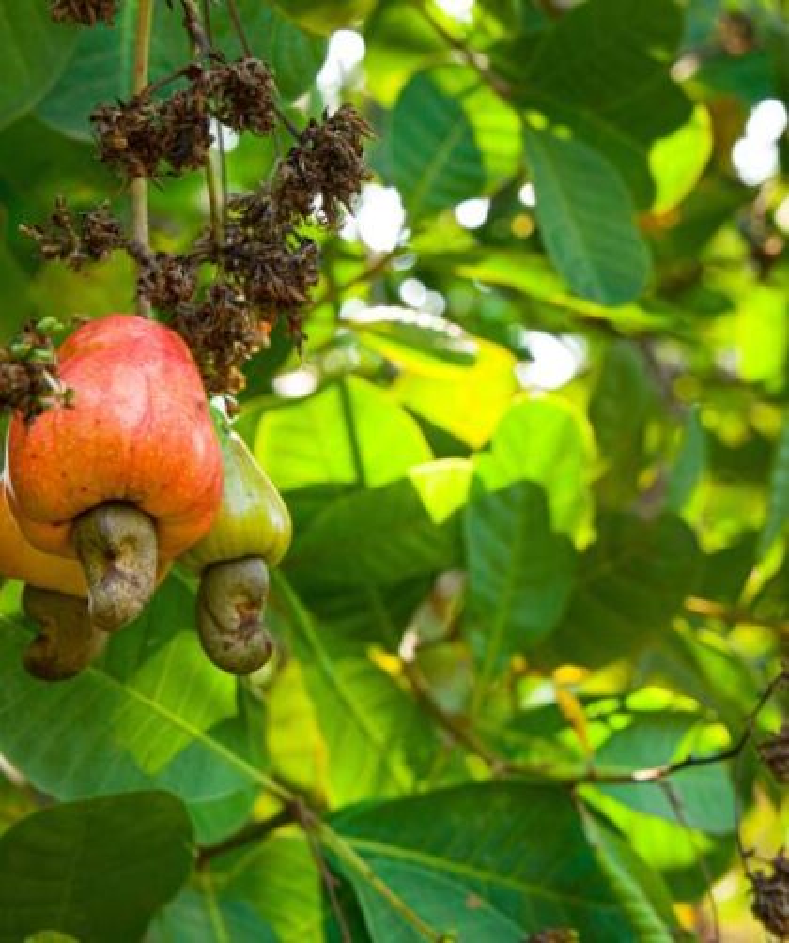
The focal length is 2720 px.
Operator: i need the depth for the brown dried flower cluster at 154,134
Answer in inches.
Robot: Seen from the camera, the brown dried flower cluster at 154,134 lies at a depth of 35.7 in.
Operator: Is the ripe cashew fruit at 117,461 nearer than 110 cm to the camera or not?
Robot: Yes.
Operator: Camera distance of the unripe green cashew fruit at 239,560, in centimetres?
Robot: The depth of the unripe green cashew fruit at 239,560 is 91.1 cm.
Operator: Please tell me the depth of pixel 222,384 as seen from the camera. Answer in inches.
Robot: From the lens, pixel 222,384 is about 36.7 in away.
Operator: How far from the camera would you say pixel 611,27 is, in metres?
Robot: In this image, the depth of pixel 611,27 is roughly 1.328 m.
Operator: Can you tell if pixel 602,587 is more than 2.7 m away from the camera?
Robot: No.
